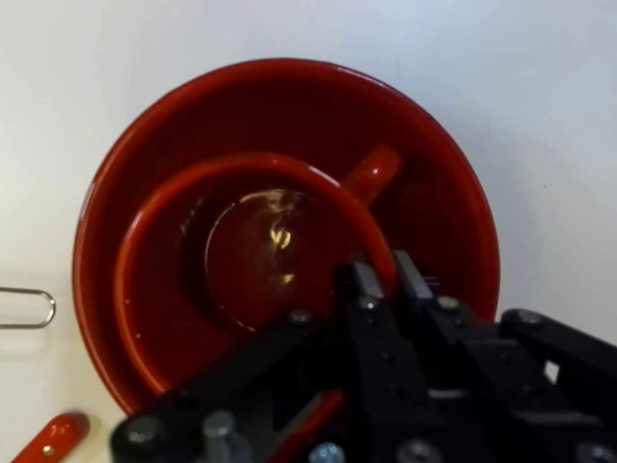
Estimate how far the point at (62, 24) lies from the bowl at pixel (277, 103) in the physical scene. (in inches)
~4.8 inches

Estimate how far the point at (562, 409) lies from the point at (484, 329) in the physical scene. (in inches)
~1.4 inches

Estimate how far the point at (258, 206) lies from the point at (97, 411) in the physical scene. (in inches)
~5.2 inches

